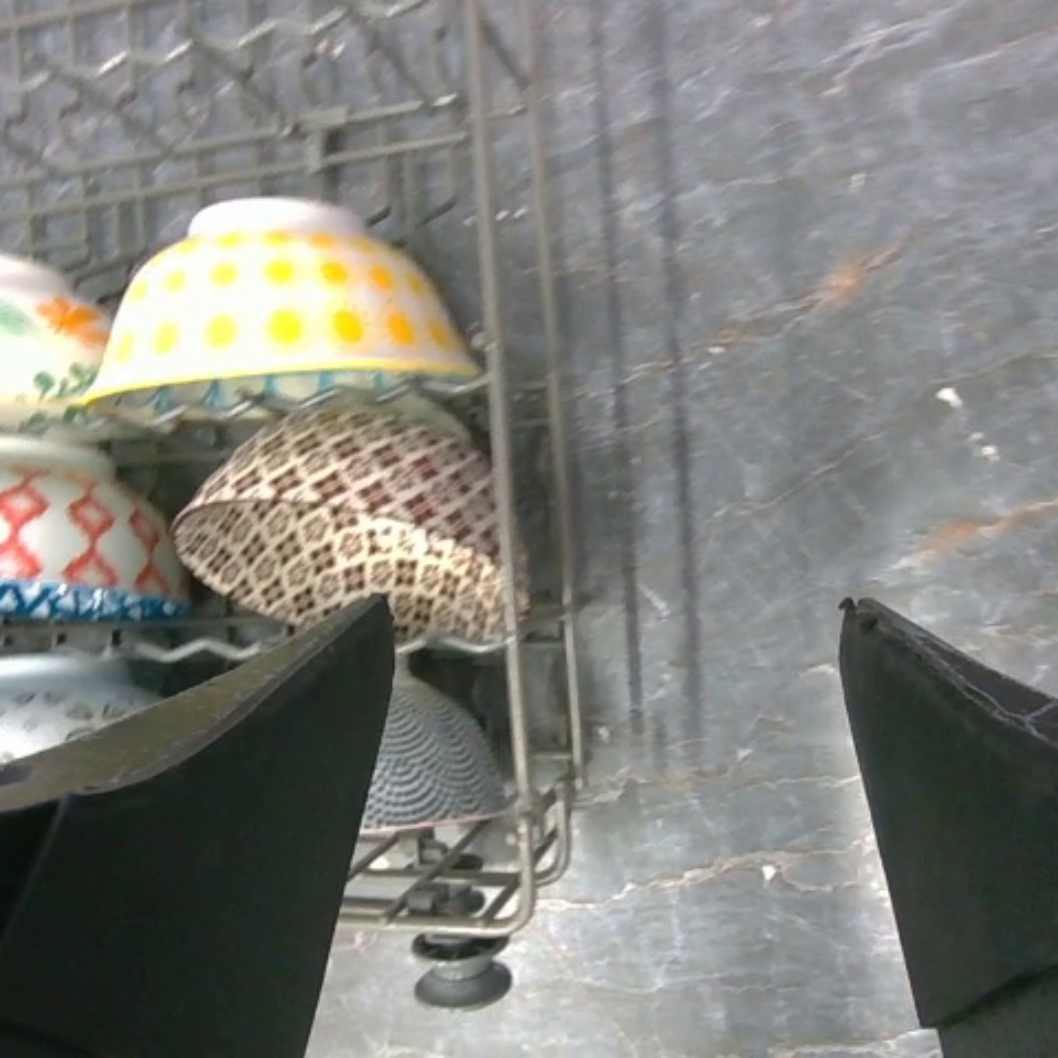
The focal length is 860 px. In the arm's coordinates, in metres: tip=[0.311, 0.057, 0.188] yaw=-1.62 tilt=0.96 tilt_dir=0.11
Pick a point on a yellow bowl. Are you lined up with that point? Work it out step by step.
Yellow bowl: at (278, 303)
Where the gripper would land if it went straight down: (718, 599)
Offset right in the image ≈ -0.104 m
Offset up in the image ≈ 0.083 m
Image right, in the arm's axes = (cos(yaw), sin(yaw)) = (cos(-1.62), sin(-1.62)) = (-0.049, -0.999)
Image up, in the arm's axes = (-sin(yaw), cos(yaw)) = (0.999, -0.049)
Move = offset right × image right + offset up × image up = -0.104 × (-0.049, -0.999) + 0.083 × (0.999, -0.049) = (0.088, 0.100) m
New position = tip + move = (0.311, 0.057) + (0.088, 0.100) = (0.399, 0.157) m
Length of the move = √(0.088² + 0.100²) = 0.133 m
Lined up (within 0.02 m)? 0.133 ≥ 0.02, so no
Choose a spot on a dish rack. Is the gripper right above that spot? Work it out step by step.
Dish rack: at (82, 122)
Where the gripper would land if it went straight down: (718, 599)
Offset right in the image ≈ -0.279 m
Offset up in the image ≈ 0.212 m
Image right, in the arm's axes = (cos(yaw), sin(yaw)) = (cos(-1.62), sin(-1.62)) = (-0.049, -0.999)
Image up, in the arm's axes = (-sin(yaw), cos(yaw)) = (0.999, -0.049)
Move = offset right × image right + offset up × image up = -0.279 × (-0.049, -0.999) + 0.212 × (0.999, -0.049) = (0.225, 0.268) m
New position = tip + move = (0.311, 0.057) + (0.225, 0.268) = (0.536, 0.325) m
Length of the move = √(0.225² + 0.268²) = 0.350 m
Lined up (within 0.02 m)? 0.350 ≥ 0.02, so no
